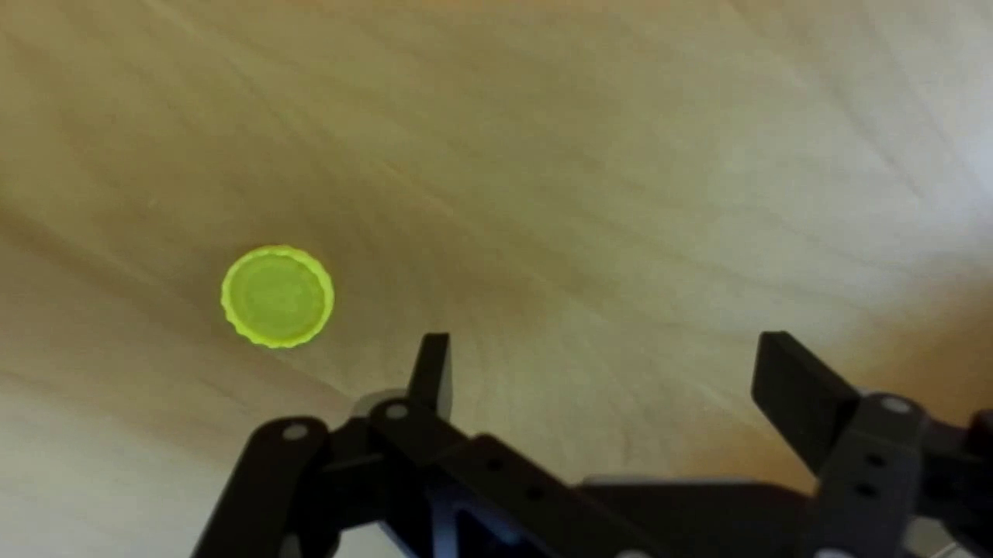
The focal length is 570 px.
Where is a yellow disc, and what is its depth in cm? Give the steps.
Pixel: (277, 291)
Edges: (222, 296), (333, 296)
Span in pixels = 333 - 222 = 111 px
True span ≈ 3.3 cm
Distance from the camera = focal length × true span / span in pixels = 570 × 3.3 / 111 = 16.9 cm
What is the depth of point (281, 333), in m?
0.177
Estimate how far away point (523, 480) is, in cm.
8.8
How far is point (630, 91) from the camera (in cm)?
17.0
